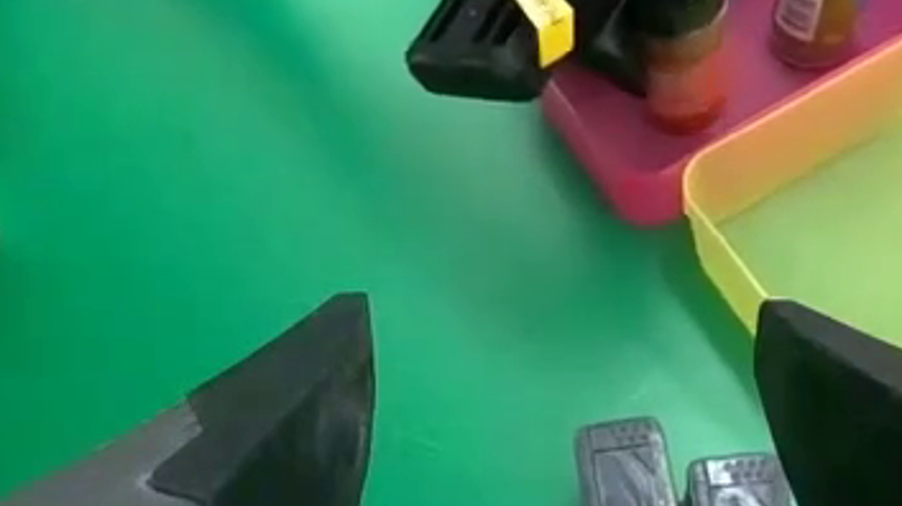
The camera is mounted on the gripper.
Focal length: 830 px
[request] Still short of the dark-capped jar at (686, 42) after the jaws advance 140 millimetres straight ahead?
[reply] Yes
[request] side-to-side offset of the dark-capped jar at (686, 42) from fingertips
[millimetres] Answer in a sentence.
[reply] The left/right gap between the gripper fingers and the dark-capped jar at (686, 42) measures 71 millimetres right.
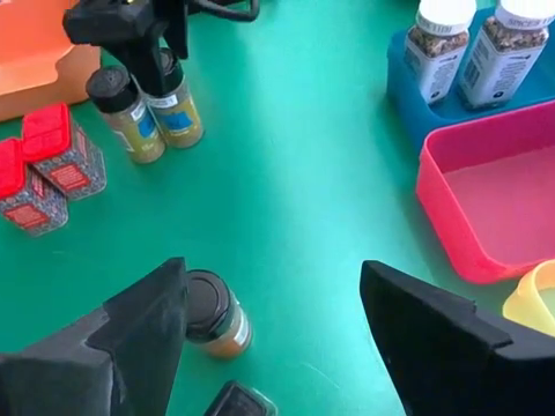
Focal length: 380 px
[request] Still short of the dark-capped jars at (145, 113) after the jaws advance 600 millimetres straight ahead?
[reply] No
[request] side-to-side offset of the dark-capped jars at (145, 113) from fingertips
[millimetres] Answer in a sentence.
[reply] The left/right gap between the gripper fingers and the dark-capped jars at (145, 113) measures 110 millimetres left.
